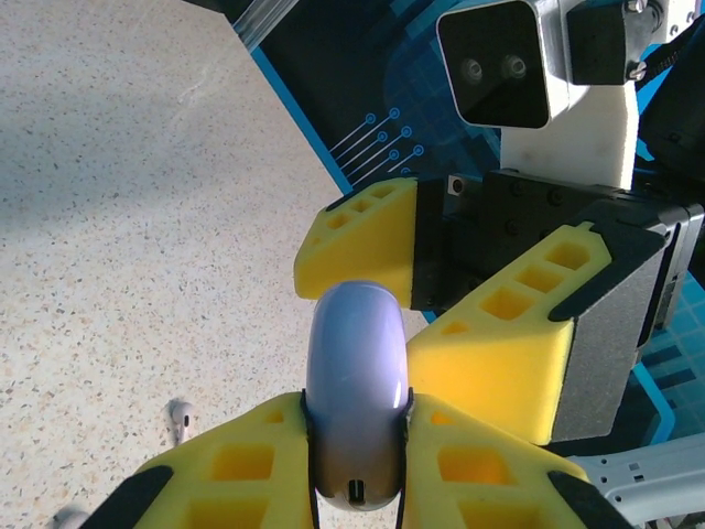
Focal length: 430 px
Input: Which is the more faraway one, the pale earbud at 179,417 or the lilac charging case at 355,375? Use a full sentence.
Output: In terms of distance to the camera, between the pale earbud at 179,417 and the lilac charging case at 355,375 the larger belongs to the pale earbud.
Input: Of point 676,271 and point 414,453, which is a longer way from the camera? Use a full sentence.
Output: Of the two, point 676,271 and point 414,453, the farther is point 676,271.
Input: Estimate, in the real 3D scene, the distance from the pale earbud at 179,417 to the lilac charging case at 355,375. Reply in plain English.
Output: Straight-line distance, the pale earbud at 179,417 to the lilac charging case at 355,375: 28 cm.
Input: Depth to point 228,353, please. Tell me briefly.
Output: From the lens, point 228,353 is about 38 cm away.
